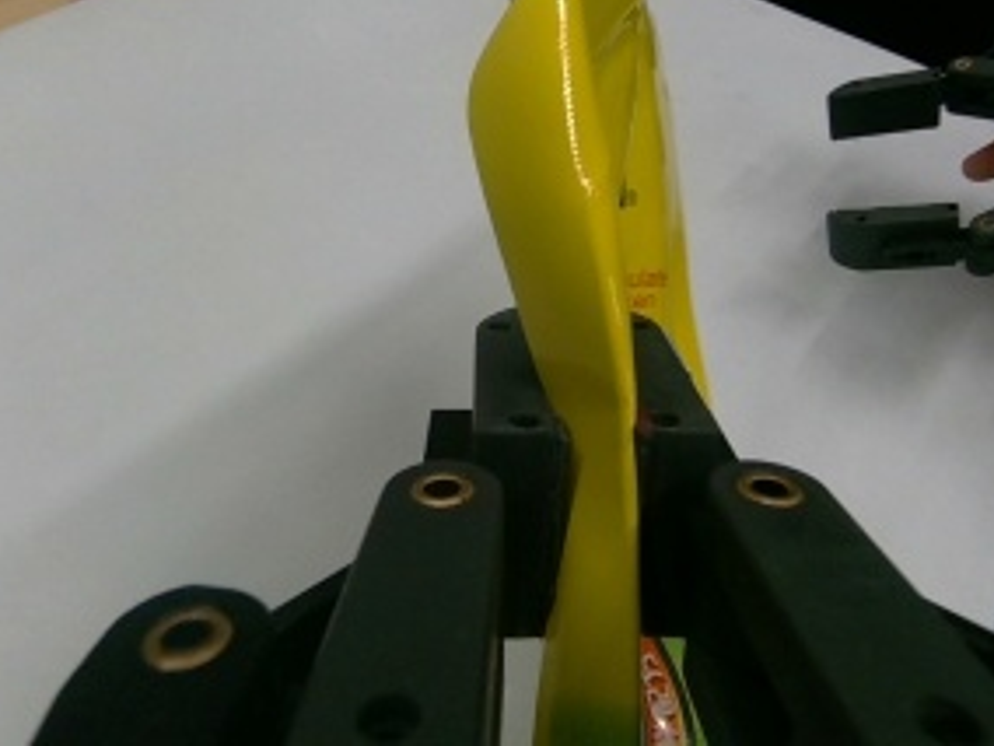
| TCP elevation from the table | 11.8 cm |
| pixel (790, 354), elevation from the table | 0.0 cm |
